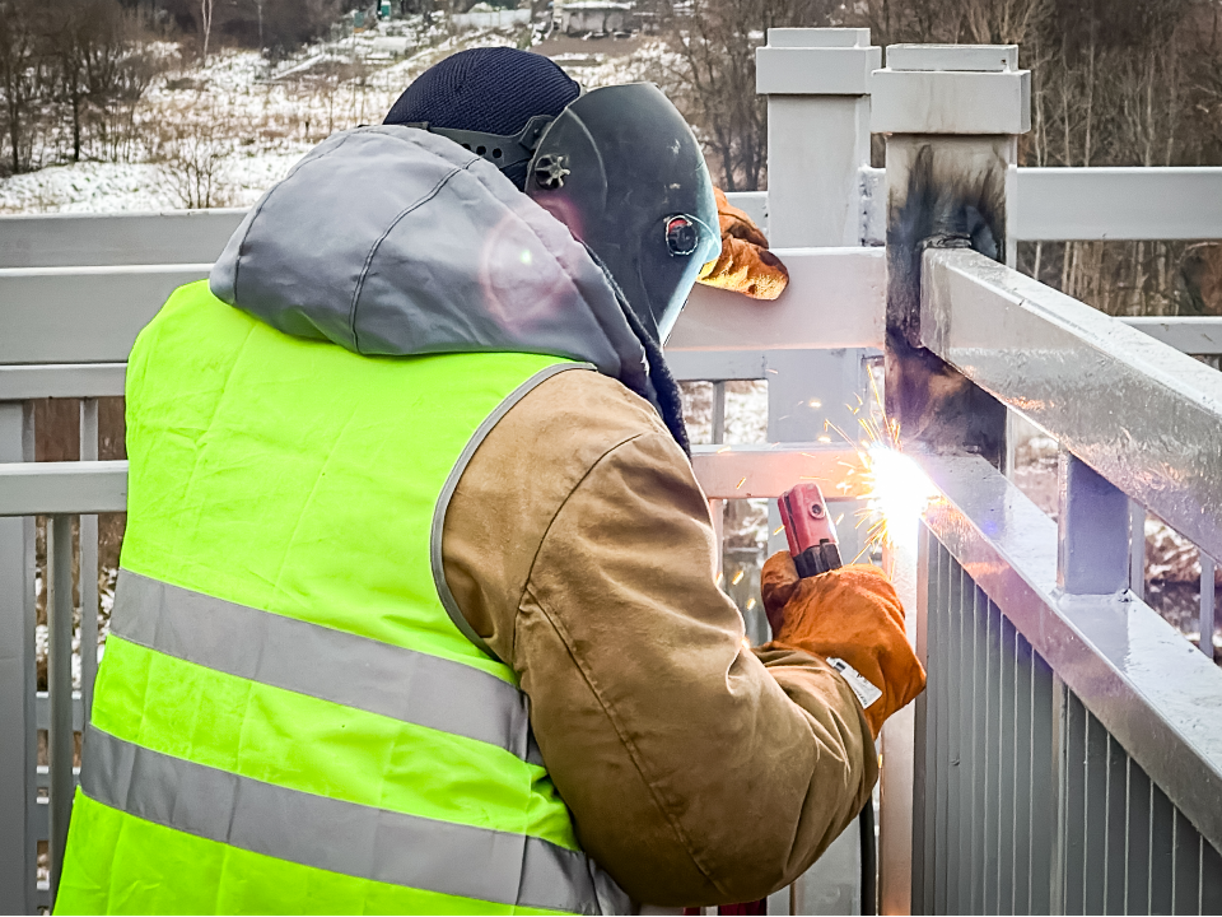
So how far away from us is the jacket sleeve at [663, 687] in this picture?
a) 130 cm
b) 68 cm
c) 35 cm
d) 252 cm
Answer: a
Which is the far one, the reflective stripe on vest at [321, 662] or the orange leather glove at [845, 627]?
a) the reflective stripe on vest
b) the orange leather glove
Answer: b
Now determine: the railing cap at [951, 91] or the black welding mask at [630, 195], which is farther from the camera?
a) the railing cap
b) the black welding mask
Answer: a
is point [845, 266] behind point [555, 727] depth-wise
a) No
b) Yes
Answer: b
